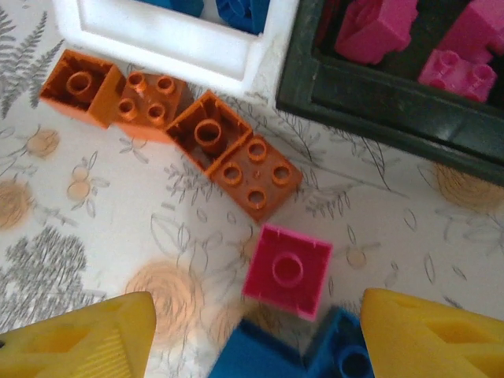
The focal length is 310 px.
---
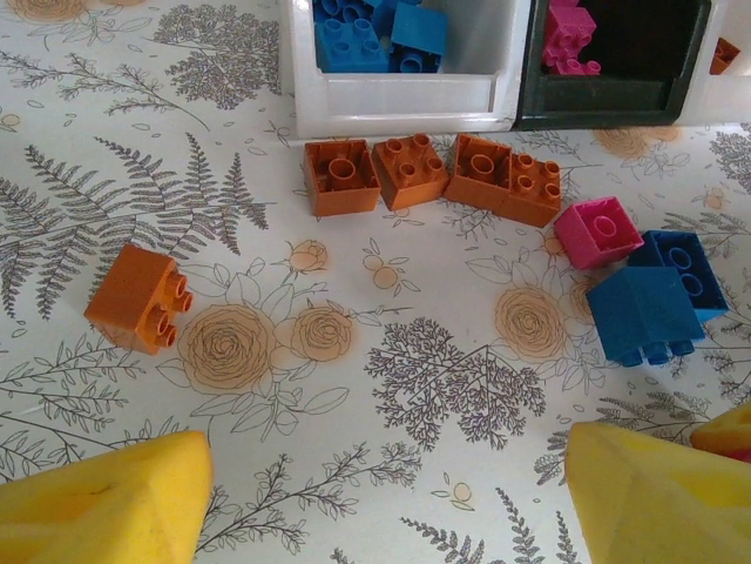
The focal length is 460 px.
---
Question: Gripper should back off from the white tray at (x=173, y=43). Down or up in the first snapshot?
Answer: Down.

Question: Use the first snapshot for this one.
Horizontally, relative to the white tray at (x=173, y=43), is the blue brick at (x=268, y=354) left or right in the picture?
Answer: Right.

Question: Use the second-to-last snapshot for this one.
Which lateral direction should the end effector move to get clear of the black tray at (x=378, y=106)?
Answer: Left.

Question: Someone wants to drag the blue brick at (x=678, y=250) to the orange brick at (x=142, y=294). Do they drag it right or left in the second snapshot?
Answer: Left.

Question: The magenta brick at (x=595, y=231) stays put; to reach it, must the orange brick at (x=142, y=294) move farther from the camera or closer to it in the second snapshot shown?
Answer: Farther.

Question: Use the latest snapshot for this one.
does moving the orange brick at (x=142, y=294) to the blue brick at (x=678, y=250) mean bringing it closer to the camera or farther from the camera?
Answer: Farther.

